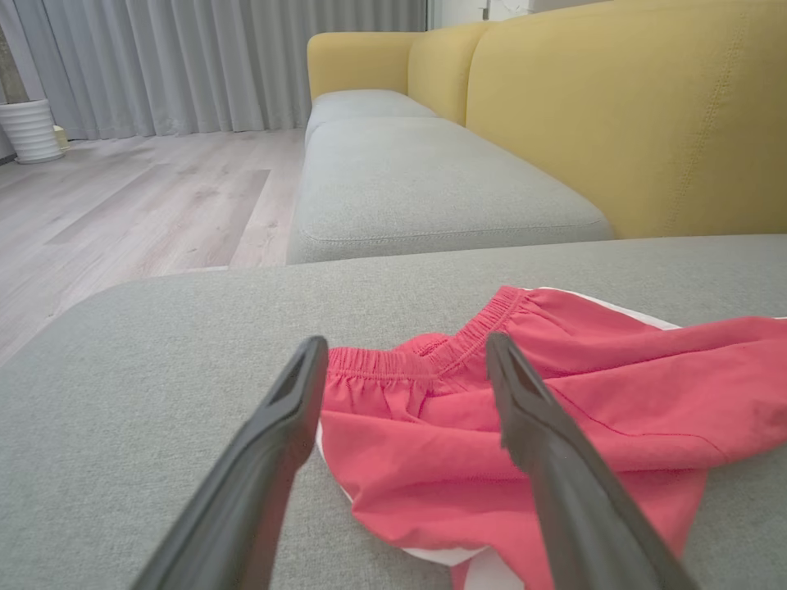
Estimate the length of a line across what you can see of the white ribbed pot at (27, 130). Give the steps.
Real size: about 28.4 cm
Edge pixels: (8, 136), (53, 123)
Size in the image = sqrt((53 - 8)^2 + (136 - 123)^2) = 47 px
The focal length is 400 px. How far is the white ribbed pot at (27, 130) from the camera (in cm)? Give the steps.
Depth = focal length * real size / size in the image = 400 * 28.4 / 47 = 241.7 cm
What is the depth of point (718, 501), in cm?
20.7
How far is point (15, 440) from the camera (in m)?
0.253
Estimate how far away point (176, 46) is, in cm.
301.0
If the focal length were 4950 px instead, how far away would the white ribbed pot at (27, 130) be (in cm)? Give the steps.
Depth = focal length * real size / size in the image = 4950 * 28.4 / 47 = 2991.1 cm
